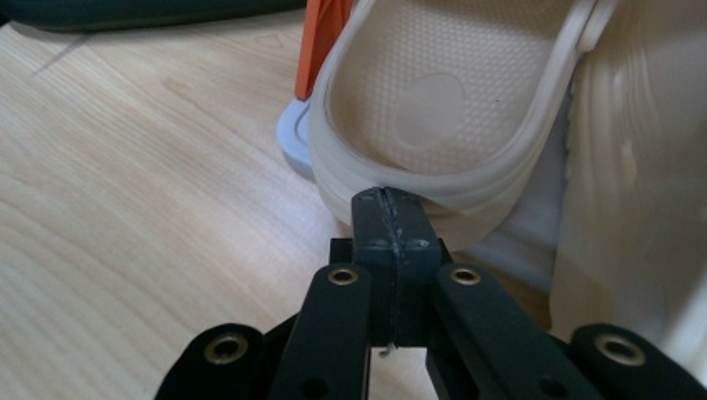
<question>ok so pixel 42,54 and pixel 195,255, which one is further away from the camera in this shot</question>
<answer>pixel 42,54</answer>
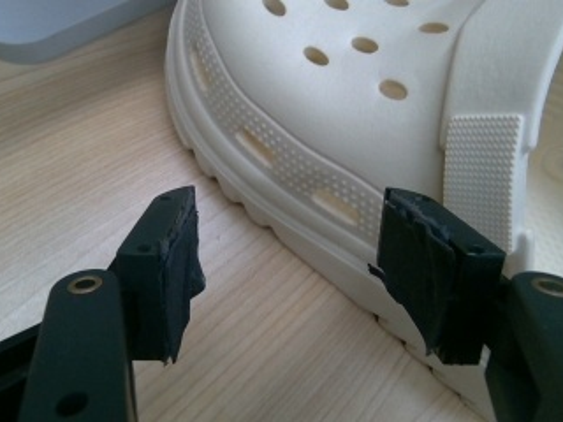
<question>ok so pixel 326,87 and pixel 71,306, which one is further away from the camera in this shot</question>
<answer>pixel 326,87</answer>
